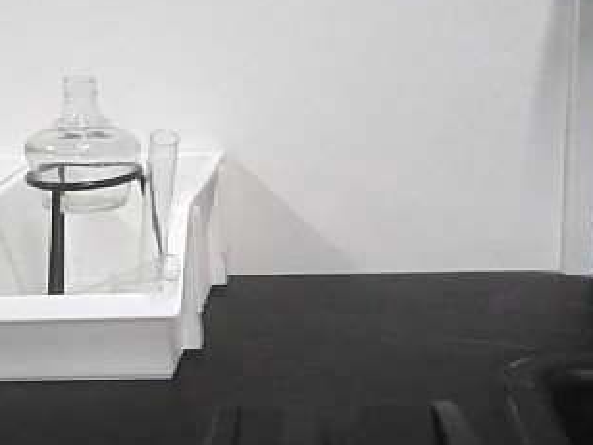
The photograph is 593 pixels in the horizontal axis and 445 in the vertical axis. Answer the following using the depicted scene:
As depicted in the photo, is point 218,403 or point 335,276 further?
point 335,276

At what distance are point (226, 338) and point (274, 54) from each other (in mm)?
244

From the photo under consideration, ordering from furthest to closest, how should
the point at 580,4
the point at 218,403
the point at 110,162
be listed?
1. the point at 580,4
2. the point at 110,162
3. the point at 218,403

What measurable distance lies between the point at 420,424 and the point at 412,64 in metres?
0.702

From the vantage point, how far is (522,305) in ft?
2.442

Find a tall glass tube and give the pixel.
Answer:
[164,191]

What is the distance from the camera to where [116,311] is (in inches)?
23.69

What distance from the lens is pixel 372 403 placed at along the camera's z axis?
23.32 inches

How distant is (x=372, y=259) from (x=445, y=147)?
117mm

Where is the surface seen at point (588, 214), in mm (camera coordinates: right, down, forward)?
(247, -7, 796)

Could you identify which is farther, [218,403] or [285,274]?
[285,274]

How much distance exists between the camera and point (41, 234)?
75.1cm

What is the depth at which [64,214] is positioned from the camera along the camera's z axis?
27.21 inches

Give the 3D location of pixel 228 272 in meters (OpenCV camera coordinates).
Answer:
(-0.060, 0.044, 0.840)

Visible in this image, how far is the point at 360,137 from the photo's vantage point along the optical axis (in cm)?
80.4

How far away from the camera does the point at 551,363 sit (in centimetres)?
63.7

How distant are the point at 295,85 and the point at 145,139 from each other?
5.38 inches

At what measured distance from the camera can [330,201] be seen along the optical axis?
0.820 m
